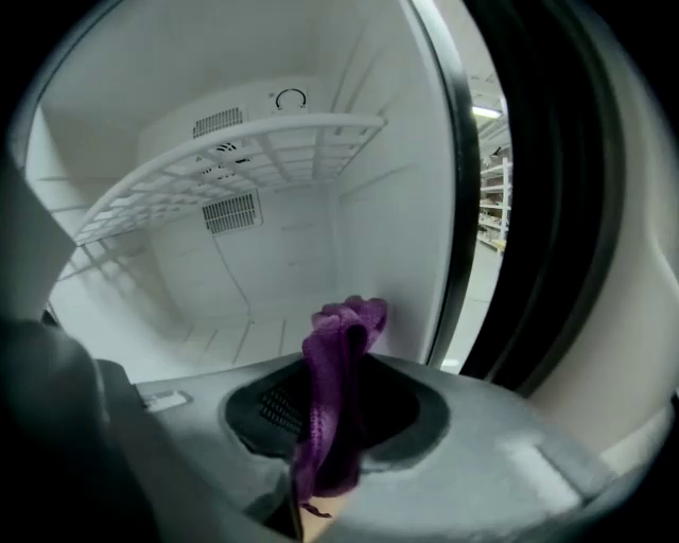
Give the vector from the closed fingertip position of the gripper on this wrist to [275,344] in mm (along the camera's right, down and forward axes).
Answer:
(-87, 49, 103)

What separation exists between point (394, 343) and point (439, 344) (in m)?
0.05

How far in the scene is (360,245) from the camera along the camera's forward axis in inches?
6.51

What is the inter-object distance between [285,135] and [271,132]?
0.01 meters

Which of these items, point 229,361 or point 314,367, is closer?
point 314,367

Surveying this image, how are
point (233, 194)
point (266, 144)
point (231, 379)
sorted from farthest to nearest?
point (233, 194) → point (266, 144) → point (231, 379)

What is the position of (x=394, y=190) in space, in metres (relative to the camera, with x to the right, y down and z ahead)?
(0.032, -0.050, 0.087)

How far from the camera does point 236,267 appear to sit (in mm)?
246

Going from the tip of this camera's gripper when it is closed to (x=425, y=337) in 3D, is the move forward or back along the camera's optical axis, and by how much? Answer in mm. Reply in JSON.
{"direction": "back", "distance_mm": 21}

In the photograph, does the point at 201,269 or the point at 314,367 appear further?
the point at 201,269

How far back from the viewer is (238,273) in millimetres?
249

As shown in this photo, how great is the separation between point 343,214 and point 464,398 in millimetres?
207

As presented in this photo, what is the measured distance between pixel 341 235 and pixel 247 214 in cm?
15.2

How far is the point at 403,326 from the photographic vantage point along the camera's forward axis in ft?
0.35

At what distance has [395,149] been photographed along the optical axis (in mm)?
74

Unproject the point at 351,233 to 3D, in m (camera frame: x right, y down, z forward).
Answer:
(0.012, -0.046, 0.186)

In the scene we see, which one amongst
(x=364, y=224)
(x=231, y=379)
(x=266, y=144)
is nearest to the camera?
(x=231, y=379)

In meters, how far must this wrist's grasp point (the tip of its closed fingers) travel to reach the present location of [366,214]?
0.11

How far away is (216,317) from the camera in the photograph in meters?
0.26

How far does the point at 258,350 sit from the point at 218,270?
0.15m

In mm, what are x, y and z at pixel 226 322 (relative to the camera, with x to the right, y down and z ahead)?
(-210, 92, 251)

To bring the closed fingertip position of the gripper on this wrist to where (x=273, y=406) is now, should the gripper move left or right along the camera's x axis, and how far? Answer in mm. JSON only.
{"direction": "left", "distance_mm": 24}

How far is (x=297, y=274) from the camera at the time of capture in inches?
10.66

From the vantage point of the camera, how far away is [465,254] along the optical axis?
2.44 inches

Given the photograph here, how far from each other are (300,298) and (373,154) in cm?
24.9

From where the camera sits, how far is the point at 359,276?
0.19 meters
